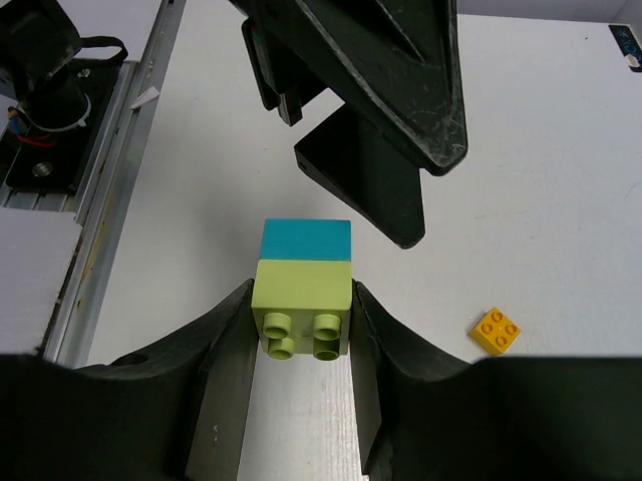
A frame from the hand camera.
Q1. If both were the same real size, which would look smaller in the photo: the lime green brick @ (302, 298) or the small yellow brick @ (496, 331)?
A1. the small yellow brick

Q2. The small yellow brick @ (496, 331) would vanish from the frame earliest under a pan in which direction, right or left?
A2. left

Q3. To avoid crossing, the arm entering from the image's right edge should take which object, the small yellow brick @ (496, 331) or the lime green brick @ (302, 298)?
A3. the small yellow brick

